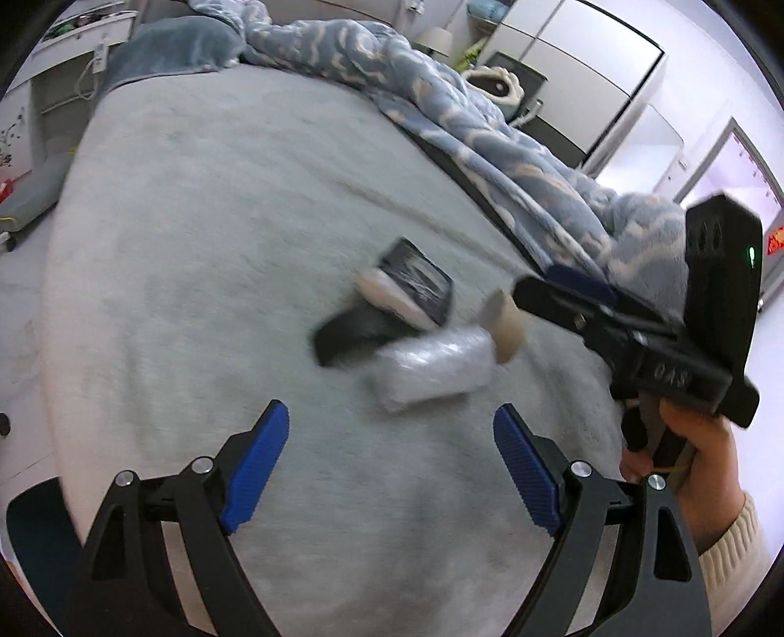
i wonder if the plastic wrap @ (450, 361) is wider than 5.6 cm
1: Yes
2: No

2: No

I want to know how far the plastic wrap @ (450, 361) is from the camera.
1: 14.8 cm
2: 7.2 cm

1: 14.8 cm

